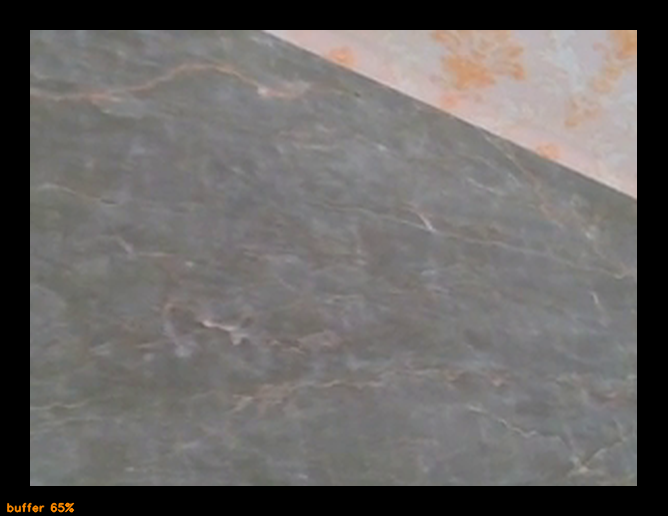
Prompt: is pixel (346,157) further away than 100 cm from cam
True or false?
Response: false

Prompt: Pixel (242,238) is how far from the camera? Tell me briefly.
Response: That's 38.4 cm.

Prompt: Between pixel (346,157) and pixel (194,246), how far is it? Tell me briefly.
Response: Estimated: 11.6 cm.

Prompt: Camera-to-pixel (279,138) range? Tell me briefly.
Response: Pixel (279,138) sits about 43.7 cm away.

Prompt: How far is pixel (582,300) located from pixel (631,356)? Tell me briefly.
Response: I'd say 3.8 cm.

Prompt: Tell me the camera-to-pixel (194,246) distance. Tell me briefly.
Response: I'd estimate 37.0 cm.

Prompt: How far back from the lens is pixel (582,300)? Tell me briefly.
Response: Depth: 44.6 cm.

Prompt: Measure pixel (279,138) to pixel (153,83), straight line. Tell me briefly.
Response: They're about 7.3 cm apart.

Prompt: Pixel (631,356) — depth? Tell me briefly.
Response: 43.3 cm, roughly.

